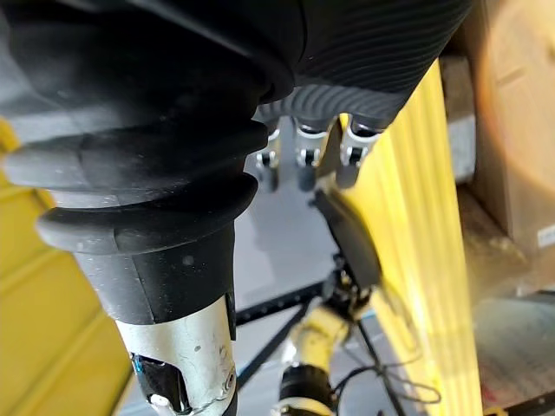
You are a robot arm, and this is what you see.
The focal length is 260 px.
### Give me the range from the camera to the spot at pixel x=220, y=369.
Looks like 10 centimetres.

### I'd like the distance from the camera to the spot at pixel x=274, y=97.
The depth is 7 centimetres.

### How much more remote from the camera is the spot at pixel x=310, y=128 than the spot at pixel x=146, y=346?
Around 5 centimetres deeper.

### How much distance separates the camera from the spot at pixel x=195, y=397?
The depth is 10 centimetres.

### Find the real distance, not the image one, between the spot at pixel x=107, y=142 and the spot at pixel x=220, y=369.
About 9 centimetres.

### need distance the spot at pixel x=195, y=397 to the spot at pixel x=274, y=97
Just about 11 centimetres.

